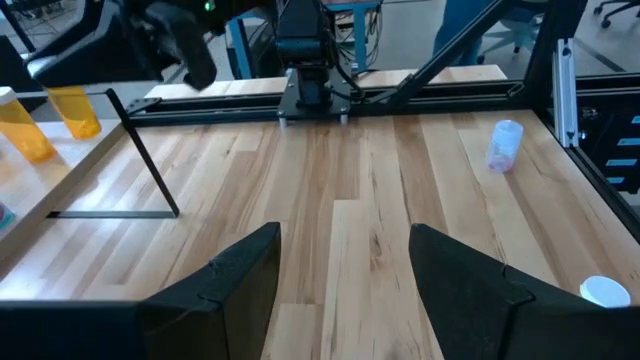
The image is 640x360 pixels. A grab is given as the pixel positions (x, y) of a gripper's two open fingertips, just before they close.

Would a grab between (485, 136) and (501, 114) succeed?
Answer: No

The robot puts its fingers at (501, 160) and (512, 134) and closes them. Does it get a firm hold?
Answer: Yes

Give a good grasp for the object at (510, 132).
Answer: [[483, 136], [530, 152]]

